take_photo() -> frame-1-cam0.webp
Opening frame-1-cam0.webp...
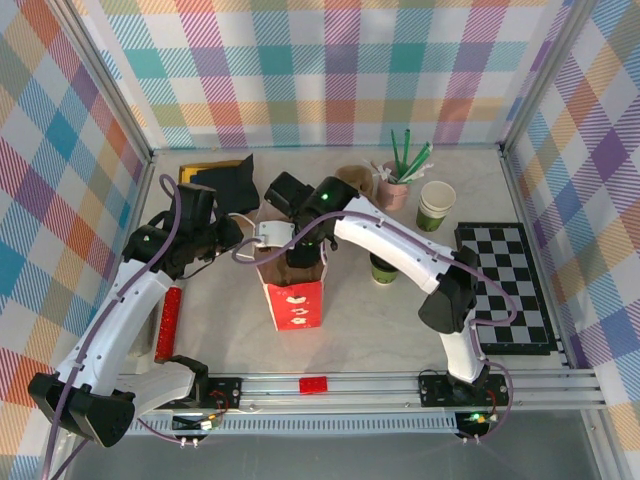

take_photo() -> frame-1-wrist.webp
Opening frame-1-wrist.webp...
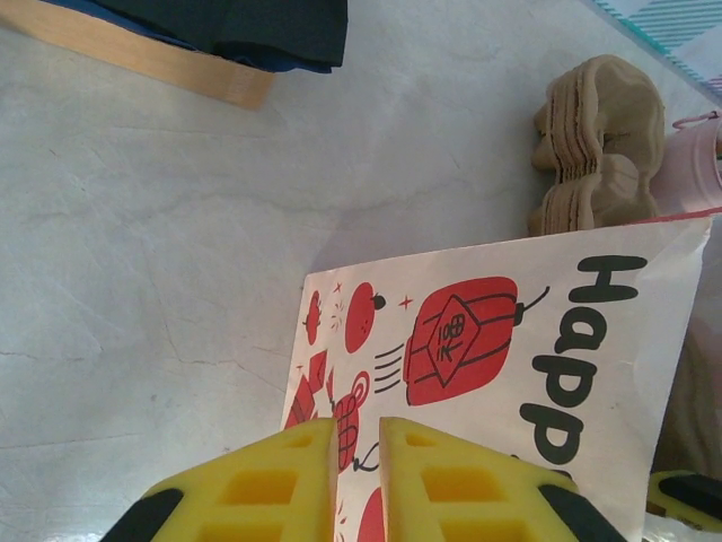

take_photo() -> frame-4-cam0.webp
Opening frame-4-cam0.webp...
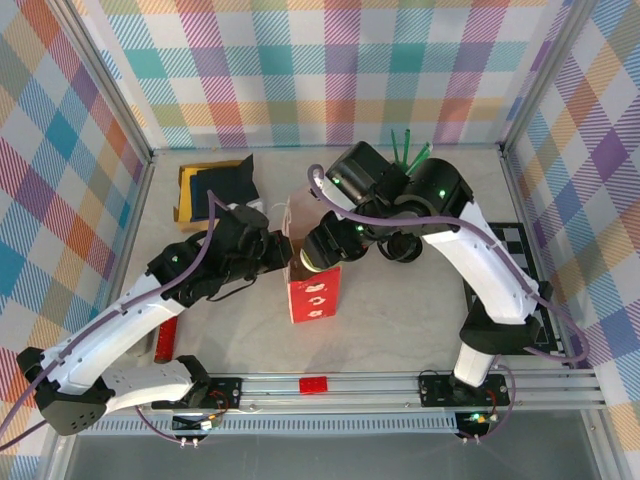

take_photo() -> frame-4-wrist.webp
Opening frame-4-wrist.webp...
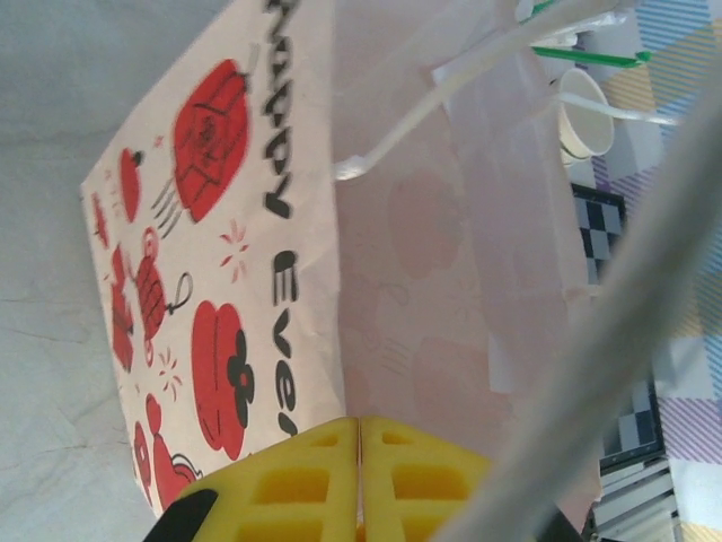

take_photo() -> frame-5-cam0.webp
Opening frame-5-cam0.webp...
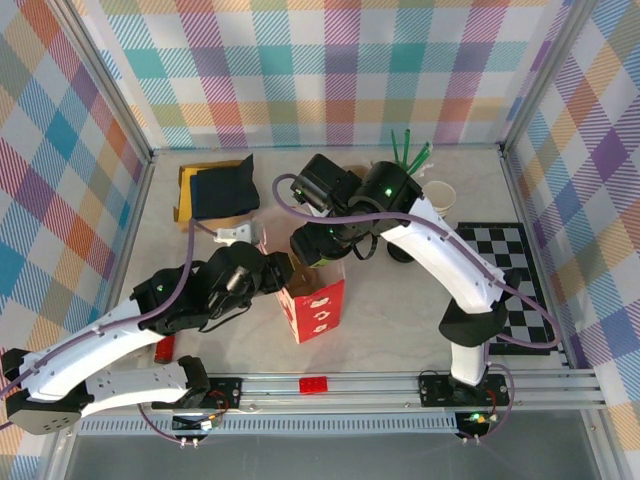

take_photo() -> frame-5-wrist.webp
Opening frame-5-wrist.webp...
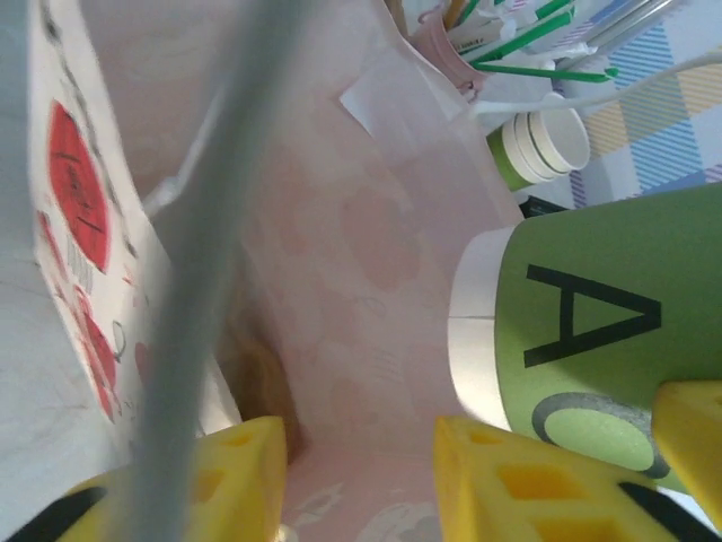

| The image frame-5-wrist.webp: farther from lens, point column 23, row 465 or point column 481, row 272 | point column 23, row 465 |
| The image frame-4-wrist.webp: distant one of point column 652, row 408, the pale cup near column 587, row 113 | point column 652, row 408 |
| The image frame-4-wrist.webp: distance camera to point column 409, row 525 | 57 mm |
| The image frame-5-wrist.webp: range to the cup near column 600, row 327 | 91 mm |
